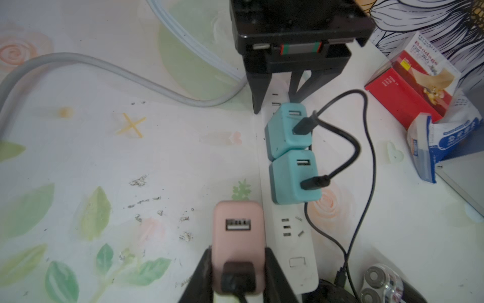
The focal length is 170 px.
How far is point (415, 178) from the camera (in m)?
0.26
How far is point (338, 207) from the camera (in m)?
0.22
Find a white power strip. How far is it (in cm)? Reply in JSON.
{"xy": [288, 228], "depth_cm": 15.2}
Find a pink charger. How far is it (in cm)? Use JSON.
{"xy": [239, 232], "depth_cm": 8.2}
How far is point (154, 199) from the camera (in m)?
0.17
